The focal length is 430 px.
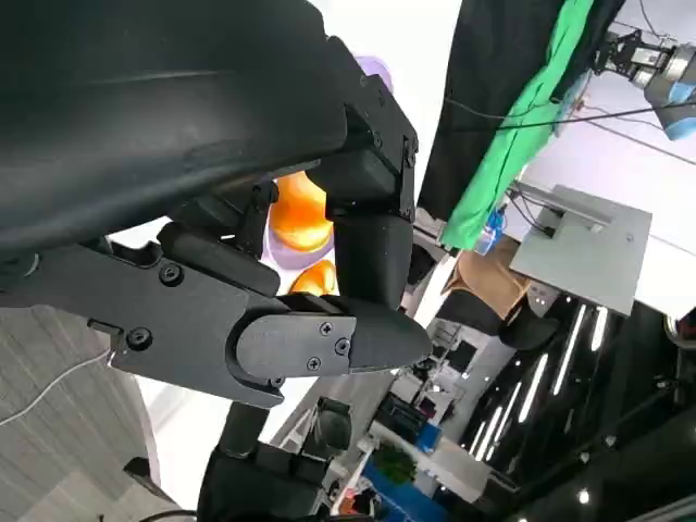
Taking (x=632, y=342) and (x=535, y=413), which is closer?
(x=632, y=342)

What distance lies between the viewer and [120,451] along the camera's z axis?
1.605m

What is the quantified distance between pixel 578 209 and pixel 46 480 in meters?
1.919

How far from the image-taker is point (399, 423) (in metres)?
5.251

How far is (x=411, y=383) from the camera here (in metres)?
5.589

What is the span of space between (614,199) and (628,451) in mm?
2232

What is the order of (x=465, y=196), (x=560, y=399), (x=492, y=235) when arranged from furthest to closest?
(x=560, y=399)
(x=492, y=235)
(x=465, y=196)

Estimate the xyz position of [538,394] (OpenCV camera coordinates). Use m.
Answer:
(2.113, 1.508, 4.862)

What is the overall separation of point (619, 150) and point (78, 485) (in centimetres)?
261.6

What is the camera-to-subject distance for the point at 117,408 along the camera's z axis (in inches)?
58.00

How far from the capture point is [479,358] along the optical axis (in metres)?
5.428

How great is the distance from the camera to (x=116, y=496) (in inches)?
67.96

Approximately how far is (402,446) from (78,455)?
4.355m

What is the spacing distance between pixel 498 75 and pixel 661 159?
1.632m

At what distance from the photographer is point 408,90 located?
1.692 ft

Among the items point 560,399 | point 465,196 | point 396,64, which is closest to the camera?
point 396,64

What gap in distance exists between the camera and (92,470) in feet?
4.952

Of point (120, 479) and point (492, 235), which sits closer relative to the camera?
point (492, 235)

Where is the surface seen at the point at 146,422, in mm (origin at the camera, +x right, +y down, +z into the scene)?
(-172, 133, 352)

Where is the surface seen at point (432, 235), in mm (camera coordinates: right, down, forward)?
(194, -68, 1060)

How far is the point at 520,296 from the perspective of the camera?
1.353 metres

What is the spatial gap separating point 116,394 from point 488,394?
4817 mm
